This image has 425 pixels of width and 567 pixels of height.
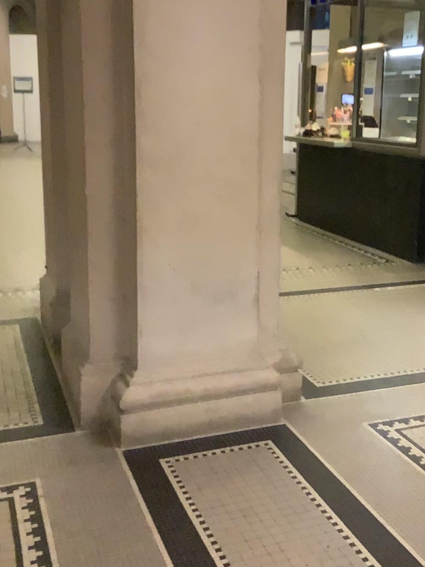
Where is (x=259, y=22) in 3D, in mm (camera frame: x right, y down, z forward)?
(193, -1089, 2937)

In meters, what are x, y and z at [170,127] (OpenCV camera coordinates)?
(-0.17, -0.62, 2.85)

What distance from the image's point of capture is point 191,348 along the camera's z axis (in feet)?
10.2

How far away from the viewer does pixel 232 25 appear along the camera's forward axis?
285 cm

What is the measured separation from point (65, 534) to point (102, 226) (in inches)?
47.9

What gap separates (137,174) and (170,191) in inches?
6.0

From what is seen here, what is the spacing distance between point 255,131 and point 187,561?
5.61 feet

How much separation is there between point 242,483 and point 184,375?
1.84 ft

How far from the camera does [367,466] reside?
2.81 meters

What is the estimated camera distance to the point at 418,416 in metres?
3.24

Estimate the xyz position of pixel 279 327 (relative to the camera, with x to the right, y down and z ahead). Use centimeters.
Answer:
(34, 23, 372)

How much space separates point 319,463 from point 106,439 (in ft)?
2.88

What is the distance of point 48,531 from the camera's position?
2437 millimetres

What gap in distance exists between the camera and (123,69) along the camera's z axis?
282 cm

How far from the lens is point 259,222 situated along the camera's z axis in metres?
3.23

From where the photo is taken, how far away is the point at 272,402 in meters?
3.22

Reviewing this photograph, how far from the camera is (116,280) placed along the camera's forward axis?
10.2 feet

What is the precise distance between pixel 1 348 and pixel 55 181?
977 mm
